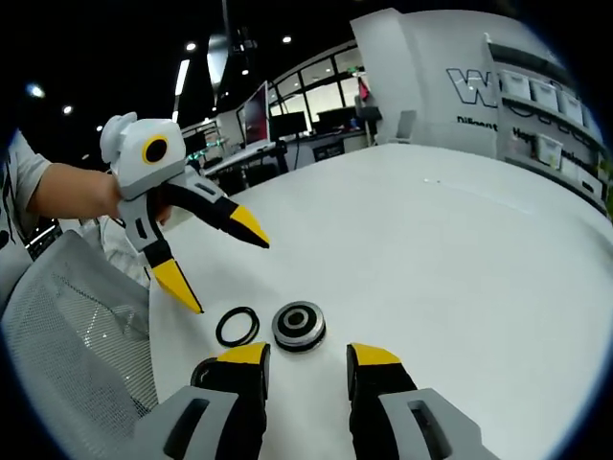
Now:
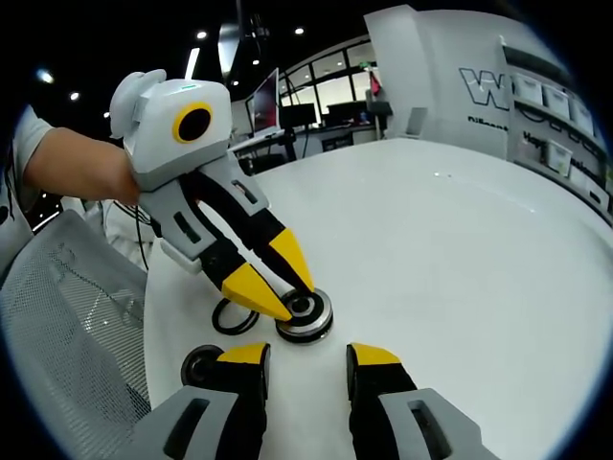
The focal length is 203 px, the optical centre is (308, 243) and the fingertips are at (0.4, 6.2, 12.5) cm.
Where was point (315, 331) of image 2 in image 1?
[310, 341]
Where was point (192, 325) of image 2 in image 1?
[197, 337]
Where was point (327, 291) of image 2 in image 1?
[319, 304]
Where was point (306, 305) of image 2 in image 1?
[300, 318]
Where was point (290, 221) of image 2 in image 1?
[284, 235]
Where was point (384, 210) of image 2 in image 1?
[375, 220]
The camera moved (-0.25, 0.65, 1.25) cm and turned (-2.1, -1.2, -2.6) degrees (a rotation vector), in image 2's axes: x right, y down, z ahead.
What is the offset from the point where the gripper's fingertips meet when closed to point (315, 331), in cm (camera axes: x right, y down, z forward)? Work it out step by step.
Same point in image 1: (310, 341)
Lens distortion: small
Corrected for the turn = (310, 341) rotated by (2.1, 1.2, 2.6) degrees = (310, 332)
Shift in x = 310 − 315 = -5 px, too small to triangulate
Depth by eye ≈ 12.6 cm
Right of the camera ≈ 0.5 cm
Down from the camera ≈ 5.8 cm
Offset = (right, down, depth) − fingertips = (0.5, 5.8, 12.6) − (0.4, 6.2, 12.5) = (0.1, -0.4, 0.1) cm
Between the fingers? yes
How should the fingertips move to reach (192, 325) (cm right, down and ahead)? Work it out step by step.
Same point in image 1: (197, 337)
Lens distortion: too large to triangulate
Depth by eye ≈ 15.7 cm
Right of the camera ≈ -10.8 cm
Down from the camera ≈ 7.6 cm
Offset = (right, down, depth) − fingertips = (-10.8, 7.6, 15.7) − (0.4, 6.2, 12.5) = (-11.2, 1.4, 3.2) cm
Between the fingers? no
